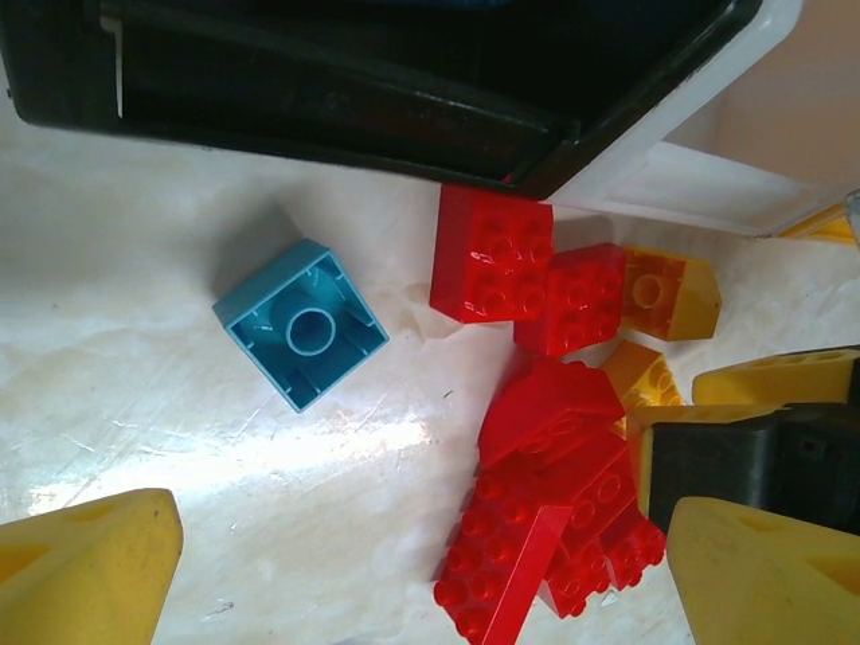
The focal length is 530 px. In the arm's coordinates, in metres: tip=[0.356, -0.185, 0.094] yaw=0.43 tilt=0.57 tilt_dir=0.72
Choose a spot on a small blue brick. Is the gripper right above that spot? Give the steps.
Small blue brick: at (297, 316)
Going straight down, the gripper lands at: (313, 402)
Gap right in the image ≈ -0.001 m
Gap up in the image ≈ 0.022 m
Image right, in the arm's axes = (cos(yaw), sin(yaw)) = (cos(0.43), sin(0.43)) = (0.909, 0.417)
Image up, in the arm's axes = (-sin(yaw), cos(yaw)) = (-0.417, 0.909)
Move = gap right · image right + gap up · image up = -0.001 · (0.909, 0.417) + 0.022 · (-0.417, 0.909) = (-0.010, 0.020) m
Target = tip + move = (0.356, -0.185) + (-0.010, 0.020) = (0.346, -0.165) m
Length of the move = √((-0.010)² + 0.020²) = 0.022 m
Lined up (within 0.02 m)? 0.022 ≥ 0.02, so no
